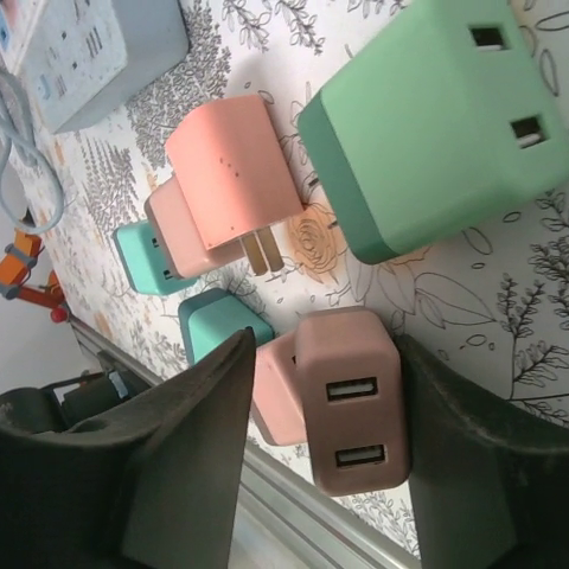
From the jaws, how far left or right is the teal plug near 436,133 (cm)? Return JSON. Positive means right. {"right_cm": 2.1}
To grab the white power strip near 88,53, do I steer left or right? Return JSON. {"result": "left"}
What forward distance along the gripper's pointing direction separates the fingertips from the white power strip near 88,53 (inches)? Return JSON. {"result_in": 4.6}
